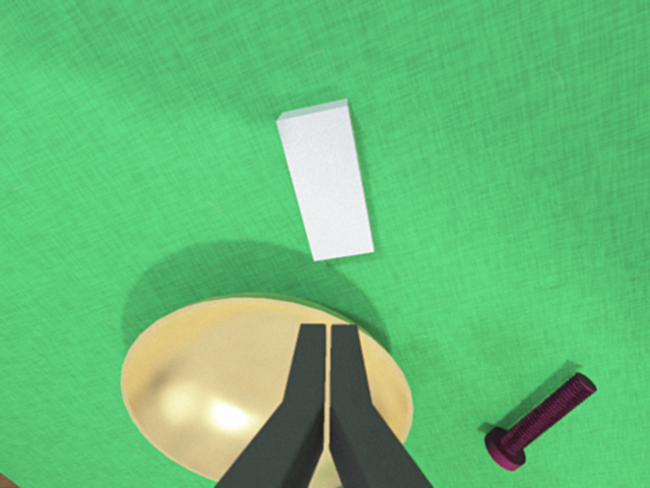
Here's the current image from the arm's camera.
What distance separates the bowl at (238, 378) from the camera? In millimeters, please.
About 300 mm.
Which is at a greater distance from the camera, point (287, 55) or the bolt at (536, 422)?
The bolt at (536, 422).
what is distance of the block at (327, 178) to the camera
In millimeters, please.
About 199 mm.
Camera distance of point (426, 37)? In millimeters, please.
About 183 mm.
